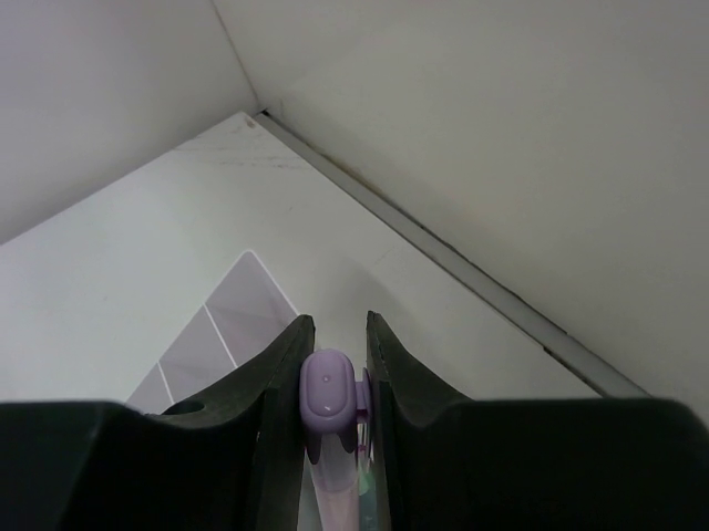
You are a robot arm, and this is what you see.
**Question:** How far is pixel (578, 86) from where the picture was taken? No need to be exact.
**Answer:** ~0.22m.

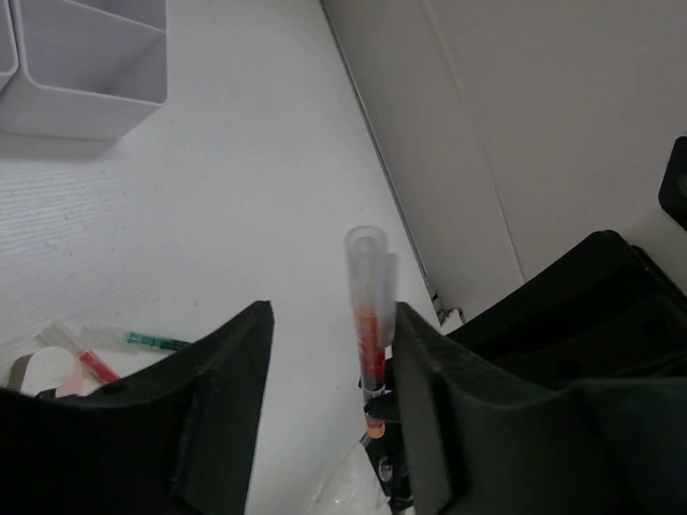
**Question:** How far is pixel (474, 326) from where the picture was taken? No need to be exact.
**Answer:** ~0.18m.

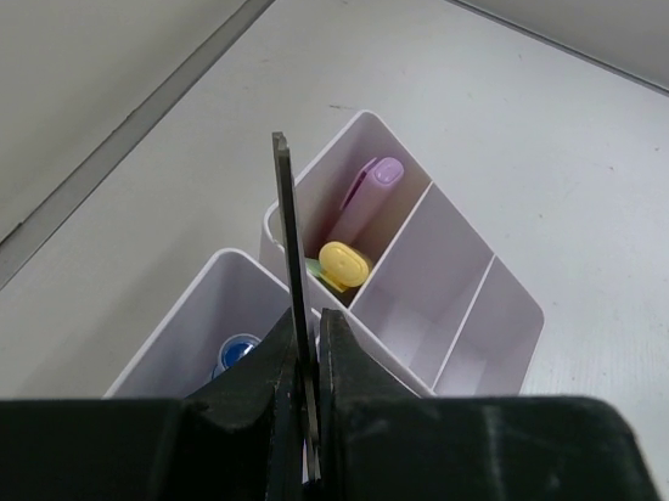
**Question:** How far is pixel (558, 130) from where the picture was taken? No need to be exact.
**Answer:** ~0.49m.

